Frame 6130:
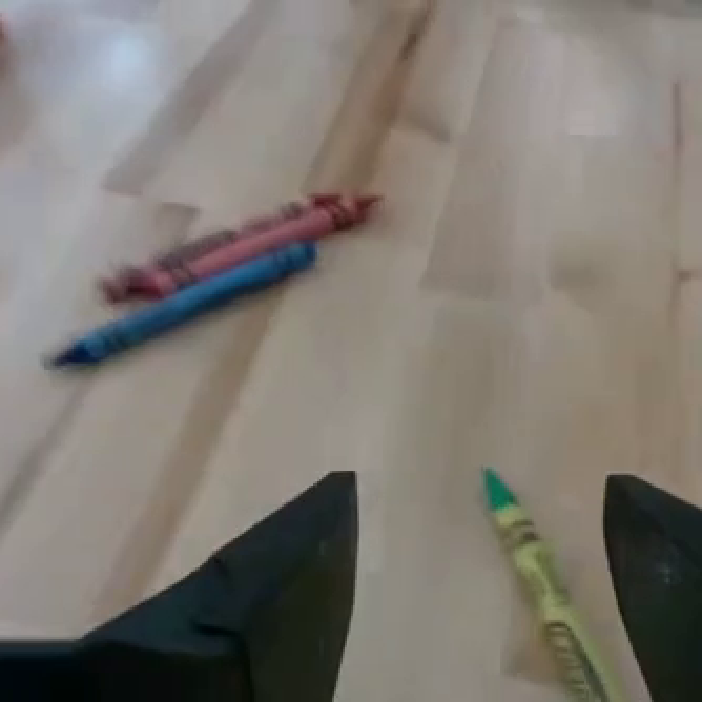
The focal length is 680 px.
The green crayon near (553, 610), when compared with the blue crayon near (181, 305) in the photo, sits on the right.
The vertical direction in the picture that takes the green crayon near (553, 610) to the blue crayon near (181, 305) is up.
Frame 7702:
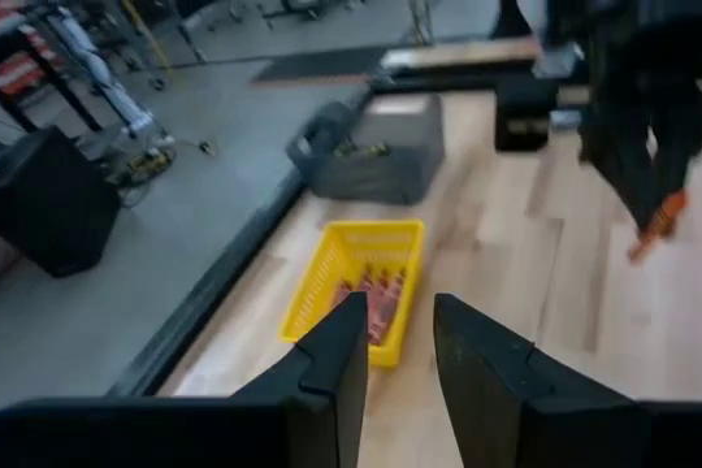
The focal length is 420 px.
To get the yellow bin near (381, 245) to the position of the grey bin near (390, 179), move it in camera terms 1.3cm right, 7.9cm up and 5.0cm forward.
